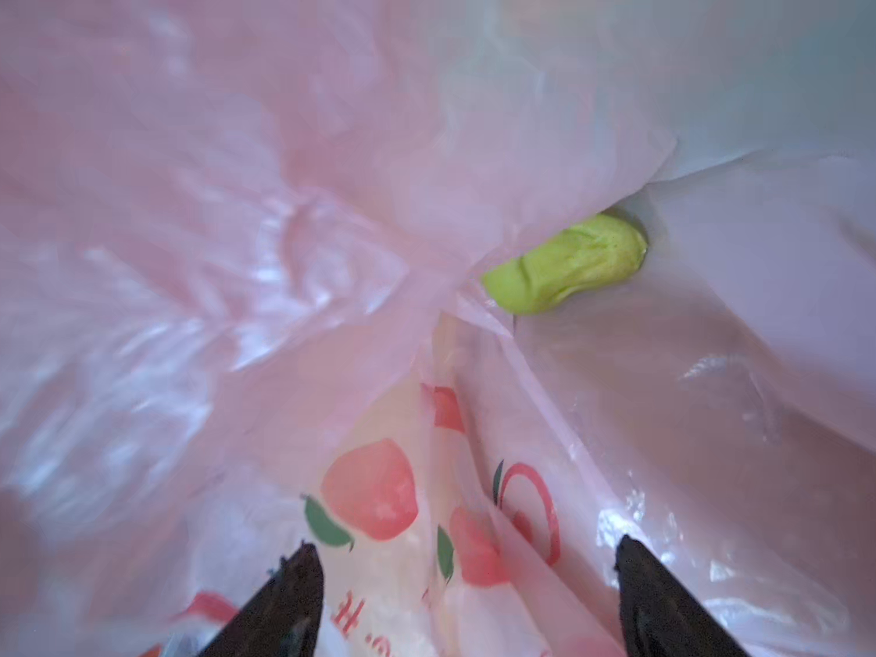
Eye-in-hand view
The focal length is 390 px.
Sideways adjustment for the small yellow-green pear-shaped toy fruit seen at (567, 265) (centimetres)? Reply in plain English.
Roughly 5.2 centimetres to the right for the small yellow-green pear-shaped toy fruit seen at (567, 265).
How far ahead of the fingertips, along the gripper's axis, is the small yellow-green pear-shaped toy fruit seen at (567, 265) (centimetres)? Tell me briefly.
Around 13.4 centimetres to go.
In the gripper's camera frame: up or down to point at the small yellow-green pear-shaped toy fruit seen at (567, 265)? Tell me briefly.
Looks like up.
